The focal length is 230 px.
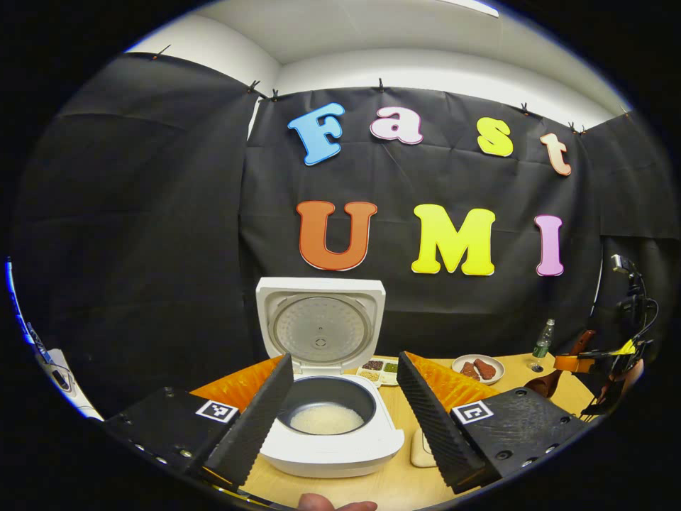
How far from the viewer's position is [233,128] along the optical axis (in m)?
0.766

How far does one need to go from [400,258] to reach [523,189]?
2.143 ft

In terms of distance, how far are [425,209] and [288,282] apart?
65.3 cm

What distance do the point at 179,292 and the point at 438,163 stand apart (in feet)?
3.713

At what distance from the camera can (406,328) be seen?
0.833 metres

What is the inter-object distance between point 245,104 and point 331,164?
1.905 feet

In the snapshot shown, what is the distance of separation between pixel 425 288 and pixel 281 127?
1025 millimetres

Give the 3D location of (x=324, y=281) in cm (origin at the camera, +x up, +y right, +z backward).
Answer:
(-5.2, -2.9, -39.7)

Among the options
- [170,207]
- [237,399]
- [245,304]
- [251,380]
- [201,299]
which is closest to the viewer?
[237,399]

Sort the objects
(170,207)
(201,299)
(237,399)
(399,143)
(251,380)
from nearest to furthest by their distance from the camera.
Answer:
(237,399)
(251,380)
(170,207)
(201,299)
(399,143)

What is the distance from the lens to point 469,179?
0.755m

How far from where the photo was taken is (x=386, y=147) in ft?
2.690

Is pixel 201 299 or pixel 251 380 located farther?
pixel 201 299

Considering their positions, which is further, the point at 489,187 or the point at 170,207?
the point at 489,187

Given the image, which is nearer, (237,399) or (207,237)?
(237,399)

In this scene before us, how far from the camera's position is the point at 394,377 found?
0.604 meters

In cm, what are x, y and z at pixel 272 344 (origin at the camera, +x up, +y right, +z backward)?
(-20.4, -14.0, -41.5)

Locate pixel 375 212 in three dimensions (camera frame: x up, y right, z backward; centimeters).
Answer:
(18.8, 13.4, -85.1)

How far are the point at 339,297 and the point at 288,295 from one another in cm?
9.0

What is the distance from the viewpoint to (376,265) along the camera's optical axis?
85.6cm

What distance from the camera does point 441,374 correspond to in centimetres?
10.1

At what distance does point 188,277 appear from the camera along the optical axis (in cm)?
69.0

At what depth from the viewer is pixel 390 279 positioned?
84.7cm
